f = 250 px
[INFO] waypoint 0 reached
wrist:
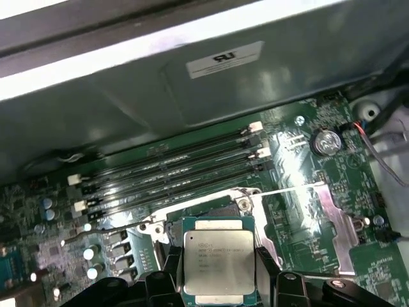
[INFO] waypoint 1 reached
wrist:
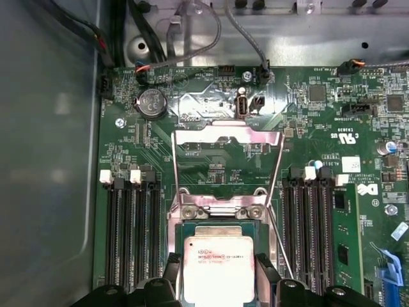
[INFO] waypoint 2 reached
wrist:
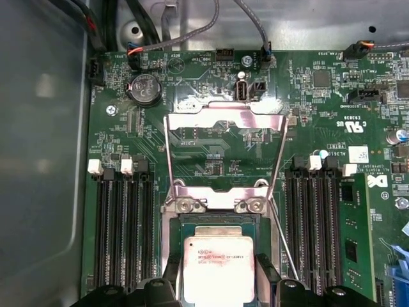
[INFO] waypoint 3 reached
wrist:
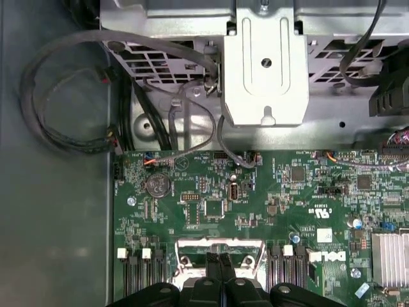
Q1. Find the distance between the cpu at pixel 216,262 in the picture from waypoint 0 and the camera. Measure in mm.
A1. 146

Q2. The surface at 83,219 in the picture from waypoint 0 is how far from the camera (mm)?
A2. 184

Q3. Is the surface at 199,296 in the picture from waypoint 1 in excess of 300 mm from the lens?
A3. no

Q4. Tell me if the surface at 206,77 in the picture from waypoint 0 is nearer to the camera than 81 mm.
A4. no

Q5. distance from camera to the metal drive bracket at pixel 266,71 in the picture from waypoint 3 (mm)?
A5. 144

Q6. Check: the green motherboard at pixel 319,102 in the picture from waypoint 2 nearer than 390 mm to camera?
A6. yes

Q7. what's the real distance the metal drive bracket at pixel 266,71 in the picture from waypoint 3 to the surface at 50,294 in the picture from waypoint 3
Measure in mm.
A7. 173

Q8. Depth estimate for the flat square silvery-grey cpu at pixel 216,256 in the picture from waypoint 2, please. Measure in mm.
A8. 147

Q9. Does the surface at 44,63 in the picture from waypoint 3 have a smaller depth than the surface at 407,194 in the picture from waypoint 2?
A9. yes

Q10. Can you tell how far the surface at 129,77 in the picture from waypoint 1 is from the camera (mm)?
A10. 192

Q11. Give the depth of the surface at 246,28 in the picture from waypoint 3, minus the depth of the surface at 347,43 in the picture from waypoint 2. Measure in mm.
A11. -48

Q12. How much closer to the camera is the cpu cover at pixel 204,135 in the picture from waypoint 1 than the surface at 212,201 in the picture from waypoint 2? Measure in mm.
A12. 26

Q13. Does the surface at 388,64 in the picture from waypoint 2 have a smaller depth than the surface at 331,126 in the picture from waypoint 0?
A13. yes

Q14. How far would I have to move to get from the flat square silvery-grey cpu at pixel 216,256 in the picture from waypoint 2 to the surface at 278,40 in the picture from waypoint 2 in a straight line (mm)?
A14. 164

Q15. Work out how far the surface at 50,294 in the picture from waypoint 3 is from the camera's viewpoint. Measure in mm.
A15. 138

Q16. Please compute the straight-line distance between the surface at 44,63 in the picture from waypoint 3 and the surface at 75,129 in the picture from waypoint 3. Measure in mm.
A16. 49

